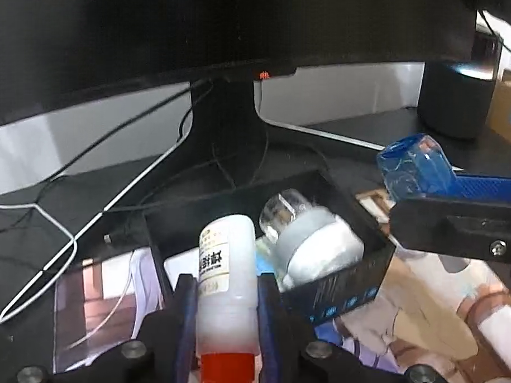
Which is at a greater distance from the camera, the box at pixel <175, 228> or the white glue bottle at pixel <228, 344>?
The box.
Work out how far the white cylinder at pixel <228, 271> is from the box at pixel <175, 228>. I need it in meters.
0.197 meters.
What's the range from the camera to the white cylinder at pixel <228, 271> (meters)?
0.114 meters.
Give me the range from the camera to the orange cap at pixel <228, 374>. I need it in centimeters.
10.3 centimeters.
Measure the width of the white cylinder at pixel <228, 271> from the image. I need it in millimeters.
20 millimeters.
